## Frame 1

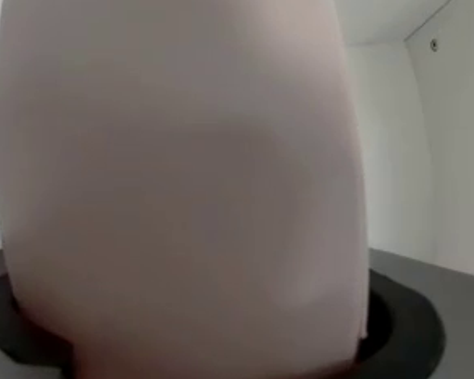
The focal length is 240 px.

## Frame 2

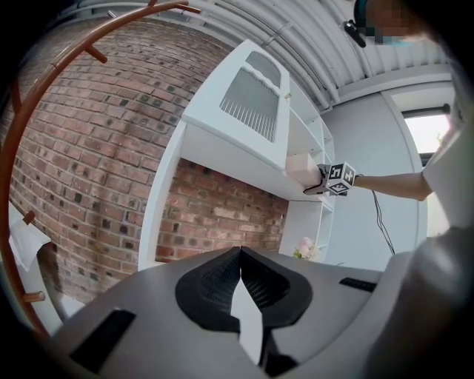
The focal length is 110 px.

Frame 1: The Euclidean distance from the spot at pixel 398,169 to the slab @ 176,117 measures 36 cm.
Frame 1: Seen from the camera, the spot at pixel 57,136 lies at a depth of 6 cm.
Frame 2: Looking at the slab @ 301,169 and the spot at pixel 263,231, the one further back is the spot at pixel 263,231.
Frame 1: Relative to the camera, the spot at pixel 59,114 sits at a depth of 6 cm.
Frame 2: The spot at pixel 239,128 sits 24 cm from the camera.
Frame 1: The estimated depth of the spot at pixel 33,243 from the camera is 6 cm.
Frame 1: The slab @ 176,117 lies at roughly 6 cm from the camera.
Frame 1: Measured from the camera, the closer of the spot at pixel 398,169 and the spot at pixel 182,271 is the spot at pixel 182,271.
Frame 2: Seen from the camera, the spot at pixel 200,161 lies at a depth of 41 cm.
